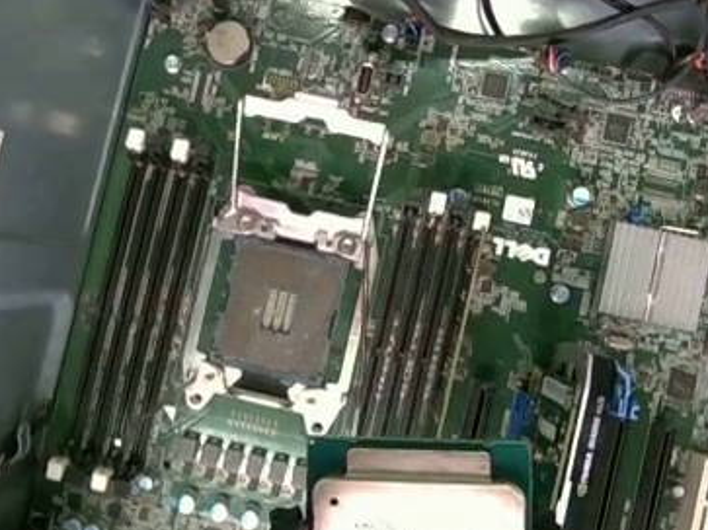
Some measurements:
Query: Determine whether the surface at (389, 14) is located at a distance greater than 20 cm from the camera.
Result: yes
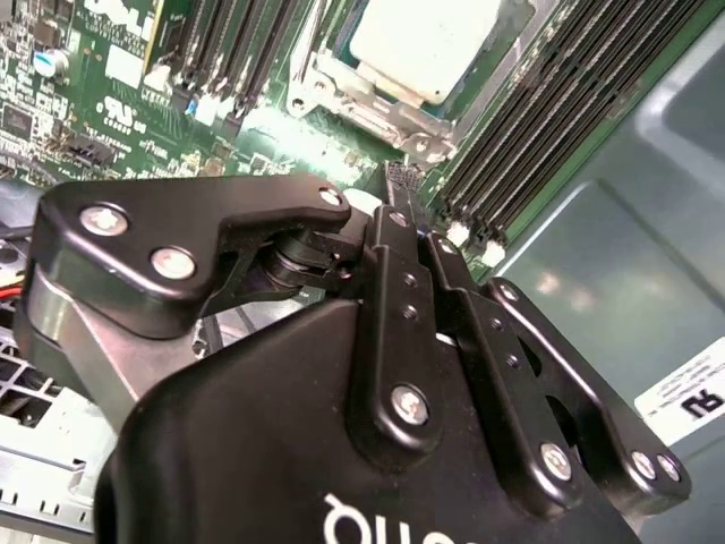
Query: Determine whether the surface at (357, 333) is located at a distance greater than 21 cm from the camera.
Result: no
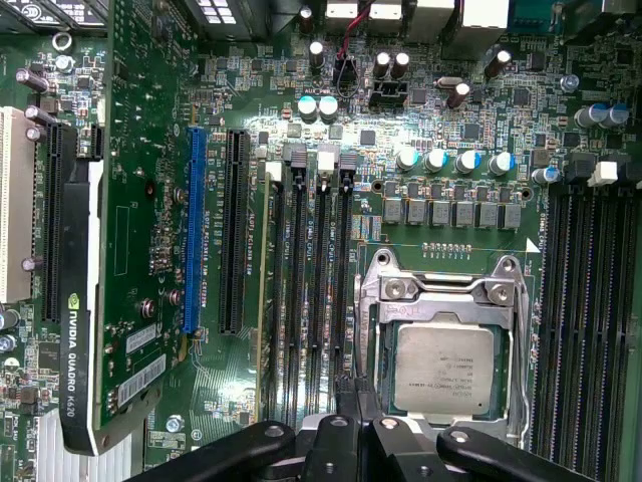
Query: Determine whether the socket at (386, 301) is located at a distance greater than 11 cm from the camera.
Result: yes
